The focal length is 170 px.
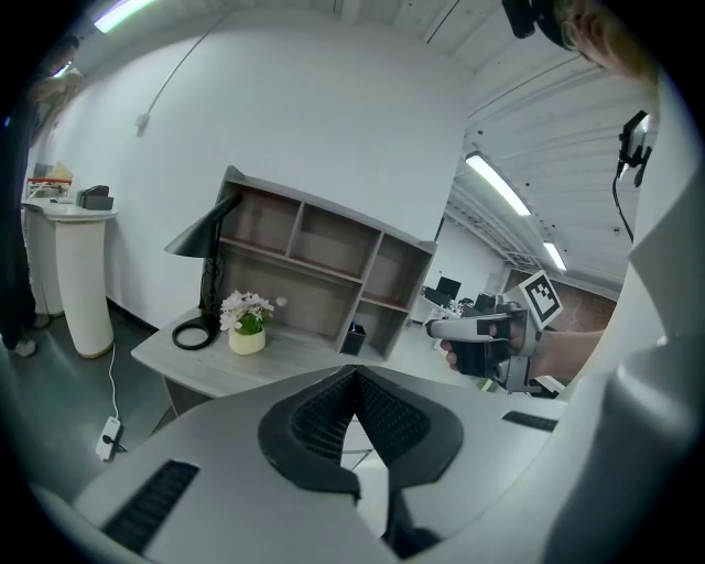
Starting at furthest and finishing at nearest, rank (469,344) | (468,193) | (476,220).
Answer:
(476,220) → (468,193) → (469,344)

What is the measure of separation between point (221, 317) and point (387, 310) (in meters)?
0.727

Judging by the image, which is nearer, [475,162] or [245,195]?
[245,195]

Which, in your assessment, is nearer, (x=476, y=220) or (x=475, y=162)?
(x=475, y=162)

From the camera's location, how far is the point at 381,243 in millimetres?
759

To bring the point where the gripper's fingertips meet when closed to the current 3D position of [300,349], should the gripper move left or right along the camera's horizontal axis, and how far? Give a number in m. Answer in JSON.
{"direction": "left", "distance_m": 0.227}

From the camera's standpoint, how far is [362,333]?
0.742m

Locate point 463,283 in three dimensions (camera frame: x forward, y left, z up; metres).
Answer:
(4.208, -3.119, -0.002)

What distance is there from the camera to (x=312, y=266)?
0.604 metres

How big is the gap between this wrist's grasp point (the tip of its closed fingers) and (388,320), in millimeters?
799

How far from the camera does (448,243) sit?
3834mm

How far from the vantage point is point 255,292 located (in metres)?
0.717

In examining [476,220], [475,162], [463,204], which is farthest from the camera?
[476,220]

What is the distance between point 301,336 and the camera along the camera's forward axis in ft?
2.428

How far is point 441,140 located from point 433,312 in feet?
12.640

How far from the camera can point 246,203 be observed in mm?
596

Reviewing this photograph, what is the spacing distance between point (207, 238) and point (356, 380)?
553 millimetres

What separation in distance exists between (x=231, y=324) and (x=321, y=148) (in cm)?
79.6

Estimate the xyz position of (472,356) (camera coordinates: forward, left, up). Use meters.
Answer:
(0.197, -0.171, -0.104)

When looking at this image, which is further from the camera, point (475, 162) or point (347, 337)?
point (475, 162)

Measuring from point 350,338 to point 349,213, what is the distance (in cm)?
53.6

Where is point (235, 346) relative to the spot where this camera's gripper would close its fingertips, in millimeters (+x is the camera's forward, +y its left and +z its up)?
(367, 407, -160)

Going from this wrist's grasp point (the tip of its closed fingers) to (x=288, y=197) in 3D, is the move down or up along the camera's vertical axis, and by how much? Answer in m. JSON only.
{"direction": "up", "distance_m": 0.353}

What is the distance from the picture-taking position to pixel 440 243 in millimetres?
3792

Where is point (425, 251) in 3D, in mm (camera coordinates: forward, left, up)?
(682, -316, 139)

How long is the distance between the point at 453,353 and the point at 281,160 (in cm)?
89.7

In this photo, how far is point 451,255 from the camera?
3916 millimetres
